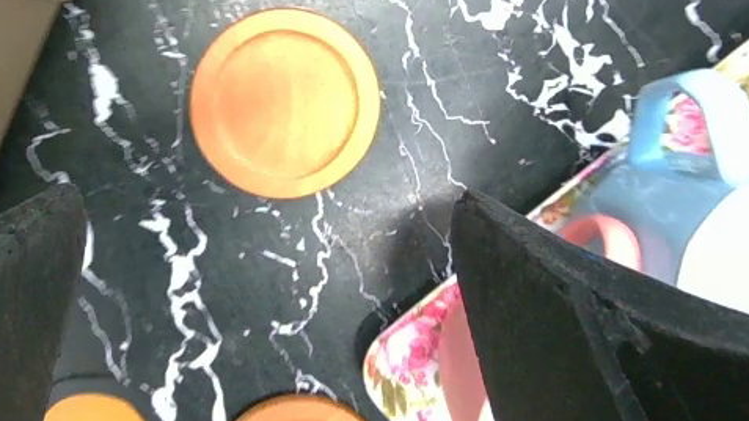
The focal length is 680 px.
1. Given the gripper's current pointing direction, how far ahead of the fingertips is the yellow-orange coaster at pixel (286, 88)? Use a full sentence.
The forward distance from the fingertips along the approach axis to the yellow-orange coaster at pixel (286, 88) is 13.4 centimetres.
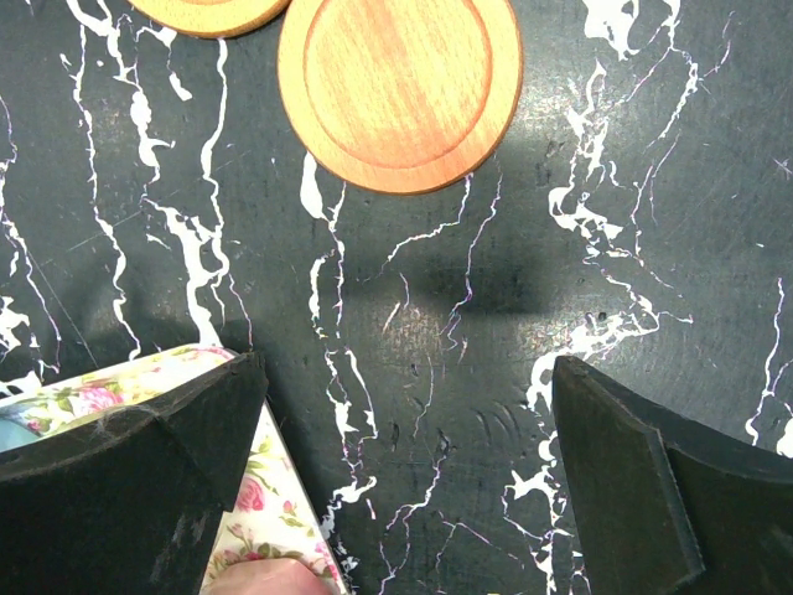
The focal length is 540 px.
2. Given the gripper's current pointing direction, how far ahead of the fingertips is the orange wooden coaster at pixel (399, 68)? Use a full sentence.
The forward distance from the fingertips along the approach axis to the orange wooden coaster at pixel (399, 68) is 10.9 centimetres.
